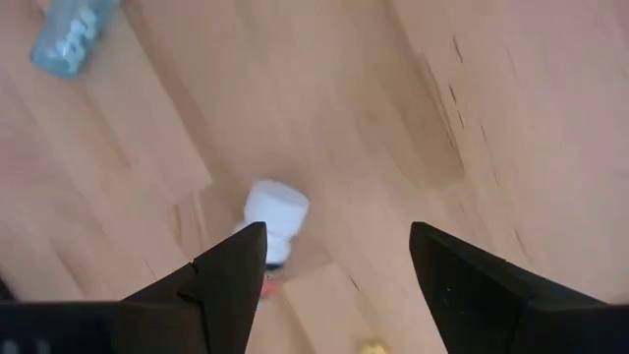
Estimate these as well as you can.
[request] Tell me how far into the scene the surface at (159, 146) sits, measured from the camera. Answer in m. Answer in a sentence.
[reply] The surface at (159, 146) is at a depth of 0.201 m.
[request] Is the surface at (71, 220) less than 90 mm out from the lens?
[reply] no
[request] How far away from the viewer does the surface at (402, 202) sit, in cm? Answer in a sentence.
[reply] The surface at (402, 202) sits 18.7 cm from the camera.
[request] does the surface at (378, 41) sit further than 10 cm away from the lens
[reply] yes
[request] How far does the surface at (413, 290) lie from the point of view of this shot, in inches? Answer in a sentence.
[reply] Seen from the camera, the surface at (413, 290) lies at a depth of 7.8 in.
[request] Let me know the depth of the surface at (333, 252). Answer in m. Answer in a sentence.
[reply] The camera is separated from the surface at (333, 252) by 0.200 m.
